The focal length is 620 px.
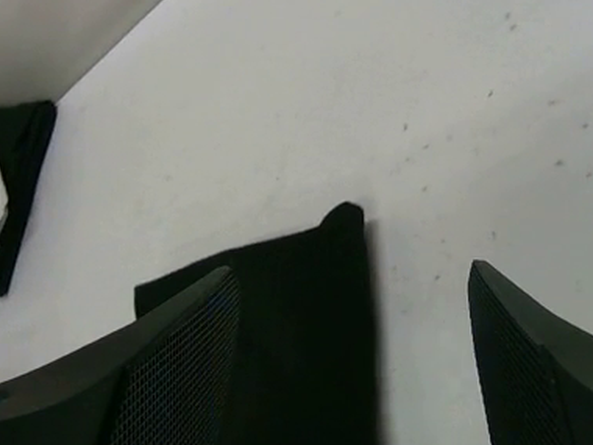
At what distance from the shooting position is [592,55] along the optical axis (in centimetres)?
25.6

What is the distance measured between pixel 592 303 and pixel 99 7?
0.573 m

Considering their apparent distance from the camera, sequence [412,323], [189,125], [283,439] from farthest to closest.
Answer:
[189,125], [283,439], [412,323]

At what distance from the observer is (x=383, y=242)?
322 millimetres

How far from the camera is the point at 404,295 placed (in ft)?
0.996

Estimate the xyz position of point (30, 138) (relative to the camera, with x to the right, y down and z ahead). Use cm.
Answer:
(-28.8, -9.3, 70.3)

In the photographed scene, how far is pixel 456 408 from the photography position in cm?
26.9

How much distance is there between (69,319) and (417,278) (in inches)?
14.78

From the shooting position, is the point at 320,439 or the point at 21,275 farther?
the point at 21,275

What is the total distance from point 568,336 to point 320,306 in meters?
0.248

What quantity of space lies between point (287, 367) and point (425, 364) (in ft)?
0.292

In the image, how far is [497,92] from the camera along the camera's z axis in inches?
11.39

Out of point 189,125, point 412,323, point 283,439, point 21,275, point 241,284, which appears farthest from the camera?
point 21,275

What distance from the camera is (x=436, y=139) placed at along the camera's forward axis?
0.311 m

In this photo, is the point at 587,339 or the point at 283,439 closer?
the point at 587,339

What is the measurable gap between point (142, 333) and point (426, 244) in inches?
8.44

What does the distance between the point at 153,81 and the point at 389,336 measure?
0.358 meters

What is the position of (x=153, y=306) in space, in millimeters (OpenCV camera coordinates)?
(-102, 61, 464)

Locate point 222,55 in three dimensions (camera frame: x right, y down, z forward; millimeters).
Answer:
(-57, -131, 486)

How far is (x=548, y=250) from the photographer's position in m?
0.252

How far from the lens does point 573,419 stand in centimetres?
6.9

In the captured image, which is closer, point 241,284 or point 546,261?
point 546,261

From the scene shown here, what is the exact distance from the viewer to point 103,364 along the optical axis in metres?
0.093
